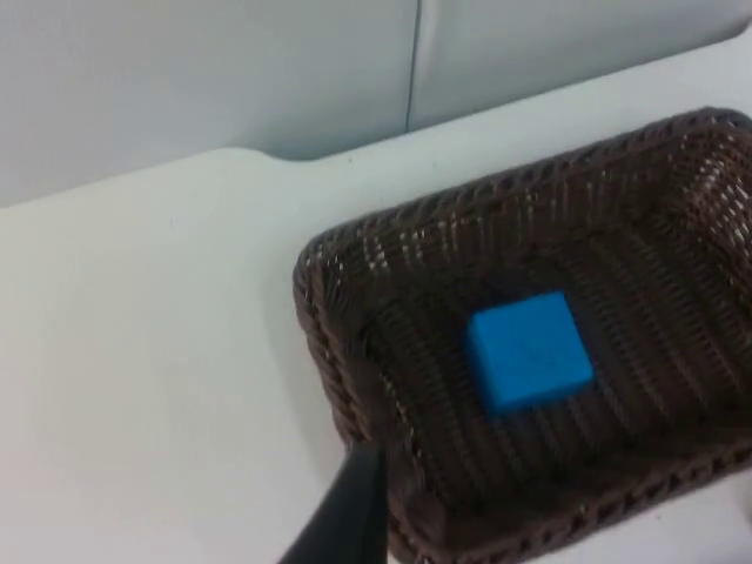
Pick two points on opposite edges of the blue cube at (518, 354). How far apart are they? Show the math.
True size ≈ 5.4 cm
Endpoints: (475, 367), (579, 338)
Size in the image = √((579 − 475)² + (367 − 338)²) = 108 px
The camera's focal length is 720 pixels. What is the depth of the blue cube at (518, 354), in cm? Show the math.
Depth = focal length × true size / size in the image = 720 × 5.4 / 108 = 36.0 cm
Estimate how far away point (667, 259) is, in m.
0.443
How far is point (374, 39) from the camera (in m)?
0.441
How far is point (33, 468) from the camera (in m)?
0.406
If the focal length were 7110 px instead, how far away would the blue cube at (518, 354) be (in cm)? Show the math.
Depth = focal length × true size / size in the image = 7110 × 5.4 / 108 = 355.5 cm
